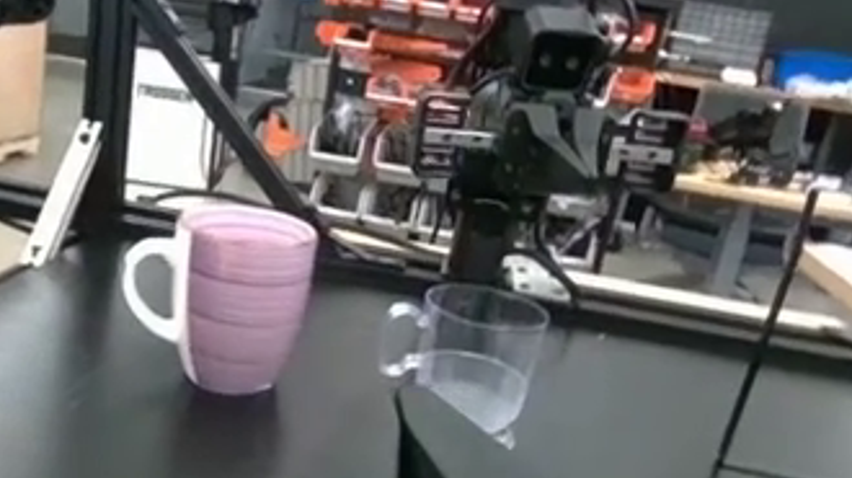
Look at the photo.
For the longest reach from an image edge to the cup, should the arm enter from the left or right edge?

right

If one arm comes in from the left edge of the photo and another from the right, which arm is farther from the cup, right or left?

right

